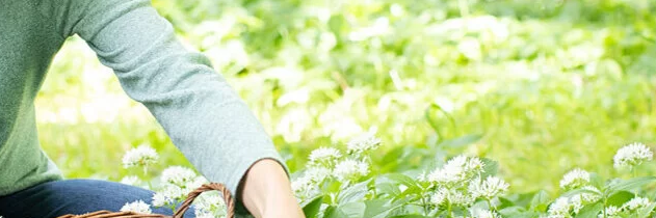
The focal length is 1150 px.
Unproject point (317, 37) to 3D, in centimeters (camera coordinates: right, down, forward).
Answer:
(-5, -35, 559)

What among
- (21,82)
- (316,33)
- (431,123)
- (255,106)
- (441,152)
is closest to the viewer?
(21,82)

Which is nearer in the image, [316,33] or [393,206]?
[393,206]

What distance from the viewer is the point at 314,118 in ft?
14.8

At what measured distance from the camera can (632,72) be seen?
5083mm

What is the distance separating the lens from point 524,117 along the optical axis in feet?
14.2

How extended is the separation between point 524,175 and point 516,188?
0.18 m

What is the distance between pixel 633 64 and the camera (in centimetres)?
519

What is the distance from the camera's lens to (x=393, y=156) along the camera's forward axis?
304 cm

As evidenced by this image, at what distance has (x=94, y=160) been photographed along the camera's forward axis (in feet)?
13.2

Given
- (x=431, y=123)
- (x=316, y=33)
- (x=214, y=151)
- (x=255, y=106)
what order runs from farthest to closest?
(x=316, y=33)
(x=255, y=106)
(x=431, y=123)
(x=214, y=151)

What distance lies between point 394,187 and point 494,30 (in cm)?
329

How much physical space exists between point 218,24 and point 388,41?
2.75 feet

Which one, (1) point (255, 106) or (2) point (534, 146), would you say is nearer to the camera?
(2) point (534, 146)

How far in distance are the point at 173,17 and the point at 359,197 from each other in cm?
391

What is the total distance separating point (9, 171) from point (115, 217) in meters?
0.63

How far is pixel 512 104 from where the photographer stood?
178 inches

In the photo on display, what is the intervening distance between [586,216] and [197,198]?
2.30 ft

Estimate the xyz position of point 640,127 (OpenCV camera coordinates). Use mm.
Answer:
(1094, 63, 4103)

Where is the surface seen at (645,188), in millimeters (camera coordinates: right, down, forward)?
(723, 181, 2682)

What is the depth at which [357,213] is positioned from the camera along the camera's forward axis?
7.22 ft

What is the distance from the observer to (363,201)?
7.43 ft

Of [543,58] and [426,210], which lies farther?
[543,58]
